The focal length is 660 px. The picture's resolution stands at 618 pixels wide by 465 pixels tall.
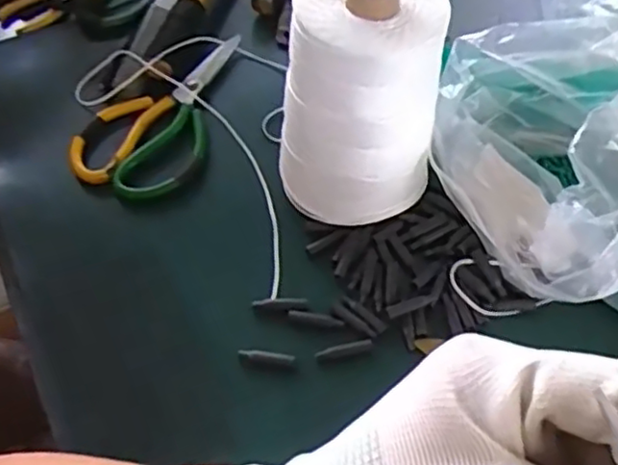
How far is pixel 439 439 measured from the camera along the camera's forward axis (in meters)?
0.19

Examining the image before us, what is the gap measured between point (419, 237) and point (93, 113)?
0.29 meters

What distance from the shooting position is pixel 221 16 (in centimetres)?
65.5

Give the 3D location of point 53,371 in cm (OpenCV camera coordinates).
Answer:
(-16.7, 9.2, 44.6)

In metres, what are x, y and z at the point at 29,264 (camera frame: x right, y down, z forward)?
(-0.203, 0.024, 0.498)

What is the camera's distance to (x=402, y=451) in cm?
18.7

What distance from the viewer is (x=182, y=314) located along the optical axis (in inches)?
18.54

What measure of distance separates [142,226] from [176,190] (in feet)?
0.13

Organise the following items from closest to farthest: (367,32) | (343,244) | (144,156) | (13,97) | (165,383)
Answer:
(367,32) < (165,383) < (343,244) < (144,156) < (13,97)

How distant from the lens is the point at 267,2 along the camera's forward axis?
24.84 inches

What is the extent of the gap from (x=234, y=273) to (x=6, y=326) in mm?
447

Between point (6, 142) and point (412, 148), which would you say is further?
point (6, 142)

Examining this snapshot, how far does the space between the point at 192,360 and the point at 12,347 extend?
0.44 metres

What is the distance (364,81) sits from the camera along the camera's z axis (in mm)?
398

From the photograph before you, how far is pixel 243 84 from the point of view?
598mm

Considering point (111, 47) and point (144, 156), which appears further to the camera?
point (111, 47)

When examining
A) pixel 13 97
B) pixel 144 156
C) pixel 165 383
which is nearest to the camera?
pixel 165 383

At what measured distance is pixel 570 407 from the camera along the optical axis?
179 mm

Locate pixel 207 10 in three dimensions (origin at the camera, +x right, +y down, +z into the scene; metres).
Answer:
(-0.094, -0.207, 0.631)

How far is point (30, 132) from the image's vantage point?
1.831 ft

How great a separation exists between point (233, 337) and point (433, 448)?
0.28 meters

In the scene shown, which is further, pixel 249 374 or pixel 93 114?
pixel 93 114

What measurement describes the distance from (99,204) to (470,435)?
0.41 metres
